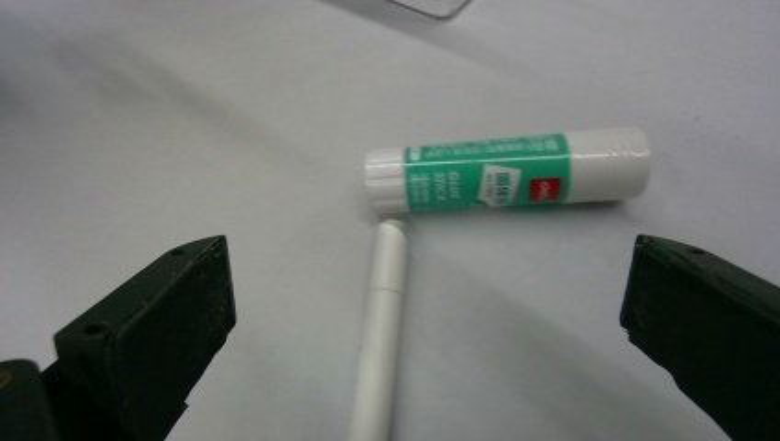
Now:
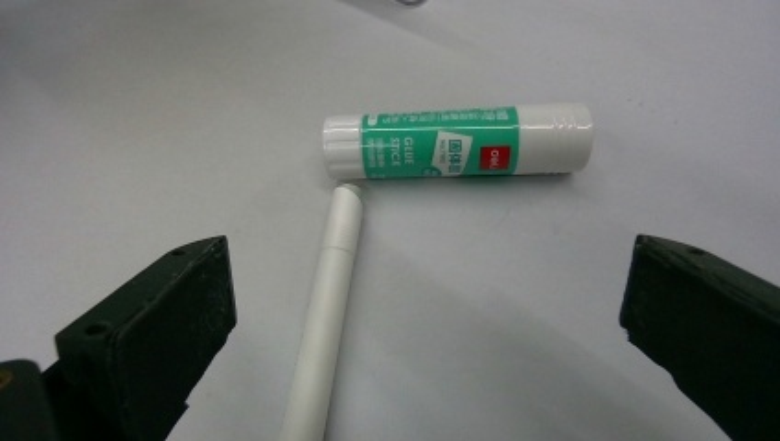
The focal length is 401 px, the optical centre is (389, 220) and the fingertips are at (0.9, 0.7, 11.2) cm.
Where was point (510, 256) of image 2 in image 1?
[563, 290]
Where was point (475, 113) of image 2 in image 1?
[522, 142]
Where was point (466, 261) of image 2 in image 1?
[518, 297]
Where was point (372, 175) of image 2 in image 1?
[416, 209]
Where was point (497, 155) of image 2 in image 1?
[547, 186]
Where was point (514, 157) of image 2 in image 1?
[564, 187]
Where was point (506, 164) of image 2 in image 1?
[557, 195]
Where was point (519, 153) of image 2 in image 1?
[571, 183]
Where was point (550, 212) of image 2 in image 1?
[604, 241]
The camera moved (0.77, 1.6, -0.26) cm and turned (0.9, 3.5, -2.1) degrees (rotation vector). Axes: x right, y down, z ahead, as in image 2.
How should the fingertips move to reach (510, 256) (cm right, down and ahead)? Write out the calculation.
Same point in image 1: (563, 290)
Lens distortion: small
With the camera's turn undone = (563, 290) rotated by (-0.9, -3.5, 2.1) degrees = (532, 301)
Disparity in y = 301 - 256 = 45 px
Pixels from centre = 301 - 220 = 81 px
Depth = (focal length * move down - pixels from centre * move ahead) / disparity = (401 * 1.6 - 81 * (-0.26)) / 45 = (641.6 - (-21.06)) / 45 = 662.66 / 45 = 14.7 cm
Right of the camera = (x - centre x) * depth / focal length = (510 - 389) * 14.7 / 401 = 4.4 cm
Down from the camera = (y - centre y) * depth / focal length = (256 - 220) * 14.7 / 401 = 1.3 cm
From the fingertips = (right, down, depth) - fingertips = (4.4, 1.3, 14.7) - (0.9, 0.7, 11.2) = (3.5, 0.6, 3.5) cm
If I closed now, would that point be between the fingertips? no
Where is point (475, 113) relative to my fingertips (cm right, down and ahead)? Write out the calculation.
Same point in image 1: (522, 142)
Lens distortion: small
With the camera's turn undone = (522, 142) rotated by (-0.9, -3.5, 2.1) degrees = (498, 154)
Disparity in y = 154 - 113 = 41 px
Pixels from centre = 154 - 220 = -66 px
Depth = (focal length * move down - pixels from centre * move ahead) / disparity = (401 * 1.6 - (-66) * (-0.26)) / 41 = (641.6 - 17.16) / 41 = 624.44 / 41 = 15.2 cm
Right of the camera = (x - centre x) * depth / focal length = (475 - 389) * 15.2 / 401 = 3.3 cm
Down from the camera = (y - centre y) * depth / focal length = (113 - 220) * 15.2 / 401 = -4.1 cm
From the fingertips = (right, down, depth) - fingertips = (3.3, -4.1, 15.2) - (0.9, 0.7, 11.2) = (2.4, -4.8, 4.0) cm
If I closed now, would that point be between the fingertips? no
